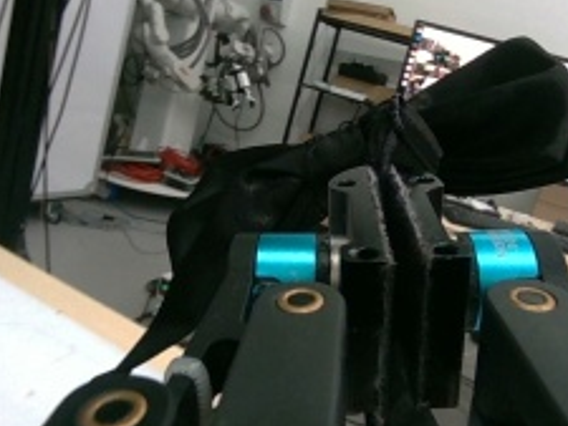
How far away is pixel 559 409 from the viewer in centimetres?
5.3

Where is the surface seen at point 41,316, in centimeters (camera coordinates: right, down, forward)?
(-21.6, 9.2, 50.7)

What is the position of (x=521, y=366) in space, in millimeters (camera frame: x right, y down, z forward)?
(27, 17, 61)

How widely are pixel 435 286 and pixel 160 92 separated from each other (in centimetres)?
310.5

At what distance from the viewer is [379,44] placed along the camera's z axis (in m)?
3.187

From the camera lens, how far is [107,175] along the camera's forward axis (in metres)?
2.855

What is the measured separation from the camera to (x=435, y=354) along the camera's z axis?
0.084m

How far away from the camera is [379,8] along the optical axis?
2.953 m

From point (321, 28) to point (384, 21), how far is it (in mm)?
485

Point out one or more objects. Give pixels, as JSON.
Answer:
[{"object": "black cloth", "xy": [493, 119]}]

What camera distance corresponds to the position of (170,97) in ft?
9.897

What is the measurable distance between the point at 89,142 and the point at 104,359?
224.3cm

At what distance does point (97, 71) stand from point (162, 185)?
71.2cm

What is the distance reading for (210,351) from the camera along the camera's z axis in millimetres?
75

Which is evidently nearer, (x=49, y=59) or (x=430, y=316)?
(x=430, y=316)

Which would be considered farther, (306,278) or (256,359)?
(306,278)

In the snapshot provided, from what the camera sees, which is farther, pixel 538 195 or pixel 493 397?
pixel 538 195

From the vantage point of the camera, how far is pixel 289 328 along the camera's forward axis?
6.7 centimetres
